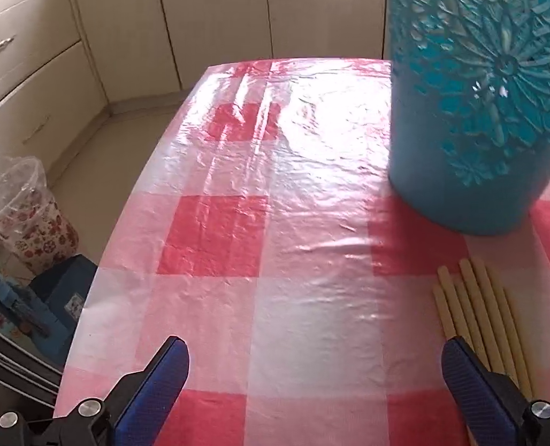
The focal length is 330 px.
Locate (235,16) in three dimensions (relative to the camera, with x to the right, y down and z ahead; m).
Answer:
(-0.150, -0.687, 0.936)

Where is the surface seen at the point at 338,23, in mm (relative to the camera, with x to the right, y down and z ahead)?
(183, -647, 909)

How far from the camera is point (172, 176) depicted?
0.686ft

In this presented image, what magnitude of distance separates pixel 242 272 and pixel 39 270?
79.8 centimetres

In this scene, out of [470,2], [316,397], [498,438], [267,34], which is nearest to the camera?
[498,438]

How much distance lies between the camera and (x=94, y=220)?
86.5cm

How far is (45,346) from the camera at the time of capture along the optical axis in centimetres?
51.0

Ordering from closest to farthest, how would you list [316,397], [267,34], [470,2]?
[470,2] → [316,397] → [267,34]

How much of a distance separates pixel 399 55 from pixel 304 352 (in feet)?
0.455

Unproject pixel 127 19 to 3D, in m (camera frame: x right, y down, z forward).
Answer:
(-0.560, -0.747, 0.950)

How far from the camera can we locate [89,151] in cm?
113.2

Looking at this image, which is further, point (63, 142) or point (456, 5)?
point (63, 142)

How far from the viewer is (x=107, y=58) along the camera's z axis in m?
1.076

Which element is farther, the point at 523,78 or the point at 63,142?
the point at 63,142

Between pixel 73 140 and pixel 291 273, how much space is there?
4.192ft

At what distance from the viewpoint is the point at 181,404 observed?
0.380ft

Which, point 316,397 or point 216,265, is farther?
point 216,265

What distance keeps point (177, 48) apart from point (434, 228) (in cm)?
117.5

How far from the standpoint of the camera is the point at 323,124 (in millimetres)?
239

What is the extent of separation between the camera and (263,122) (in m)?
0.246

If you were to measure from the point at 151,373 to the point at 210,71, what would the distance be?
0.310m

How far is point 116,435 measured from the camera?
0.061 m

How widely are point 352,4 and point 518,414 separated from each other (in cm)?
109.7
